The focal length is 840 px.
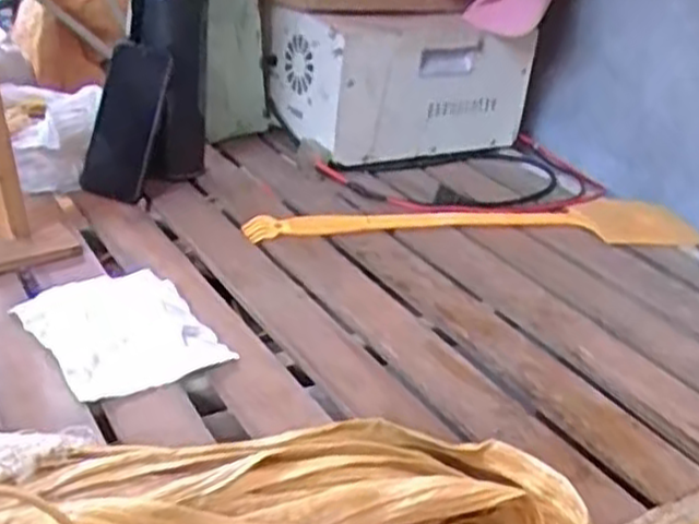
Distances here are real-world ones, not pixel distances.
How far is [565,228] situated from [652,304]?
0.16 meters

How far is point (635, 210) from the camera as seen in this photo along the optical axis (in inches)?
40.59

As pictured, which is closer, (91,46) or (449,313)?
(449,313)

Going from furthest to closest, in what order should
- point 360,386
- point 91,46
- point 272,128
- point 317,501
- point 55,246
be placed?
1. point 91,46
2. point 272,128
3. point 55,246
4. point 360,386
5. point 317,501

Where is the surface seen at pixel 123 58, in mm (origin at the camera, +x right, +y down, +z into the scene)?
(-254, -229, 945)

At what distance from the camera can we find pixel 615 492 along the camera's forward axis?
58.6 centimetres

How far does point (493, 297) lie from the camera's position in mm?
816

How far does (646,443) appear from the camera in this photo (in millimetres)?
640

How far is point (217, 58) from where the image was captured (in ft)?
3.34

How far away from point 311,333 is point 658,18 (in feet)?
2.07

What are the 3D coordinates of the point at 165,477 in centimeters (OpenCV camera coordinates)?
(-10.9, 12.8, 49.9)

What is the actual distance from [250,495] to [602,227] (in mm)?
618

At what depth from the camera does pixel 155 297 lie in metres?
0.71

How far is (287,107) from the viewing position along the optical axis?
1086 mm

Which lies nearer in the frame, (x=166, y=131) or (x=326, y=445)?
(x=326, y=445)

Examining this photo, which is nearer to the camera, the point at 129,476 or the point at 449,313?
the point at 129,476

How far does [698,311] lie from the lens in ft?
2.71

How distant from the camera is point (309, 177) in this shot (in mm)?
992

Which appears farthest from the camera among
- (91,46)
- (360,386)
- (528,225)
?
(91,46)

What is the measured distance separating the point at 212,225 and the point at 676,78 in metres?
0.59

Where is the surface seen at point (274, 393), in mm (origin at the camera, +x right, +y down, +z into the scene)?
(-57, 101, 646)

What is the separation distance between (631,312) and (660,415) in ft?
0.51

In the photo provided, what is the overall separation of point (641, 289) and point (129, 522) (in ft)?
1.91
